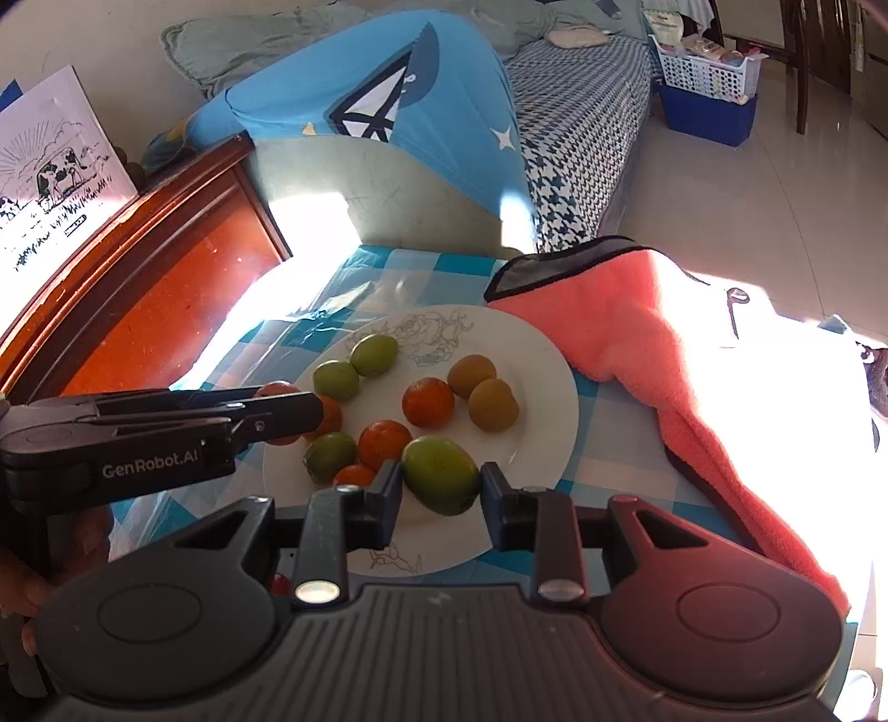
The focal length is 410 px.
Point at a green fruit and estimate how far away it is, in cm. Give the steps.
Position in the image: (439, 470)
Edges: (417, 497), (464, 450)
Apparent span = sqrt((464 - 417)^2 + (497 - 450)^2) = 66 px
Physical span: about 2.1 cm
Distance = focal length * physical span / apparent span = 410 * 2.1 / 66 = 13.0 cm
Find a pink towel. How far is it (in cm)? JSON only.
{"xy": [760, 402], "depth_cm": 17.5}
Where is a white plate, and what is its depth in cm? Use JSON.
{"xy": [436, 337], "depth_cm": 30.6}
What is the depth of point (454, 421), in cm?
24.8
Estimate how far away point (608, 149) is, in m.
0.63
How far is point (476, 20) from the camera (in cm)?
93.5
